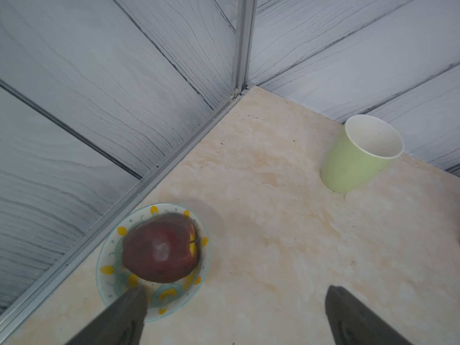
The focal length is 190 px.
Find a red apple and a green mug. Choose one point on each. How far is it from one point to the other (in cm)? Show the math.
Red apple: at (159, 248), depth: about 19.4 cm
Green mug: at (358, 155), depth: about 25.1 cm
Difference across the image: about 25.5 cm
Depth difference = 25.1 - 19.4 = 5.7 cm
Total distance = sqrt(difference across the image^2 + depth difference^2) = sqrt(25.5^2 + 5.7^2) = 26.1 cm
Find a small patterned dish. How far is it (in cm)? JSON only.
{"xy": [109, 286], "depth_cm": 19.7}
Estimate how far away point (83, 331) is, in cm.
6.5
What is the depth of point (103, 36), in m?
0.226
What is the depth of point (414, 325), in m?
0.238
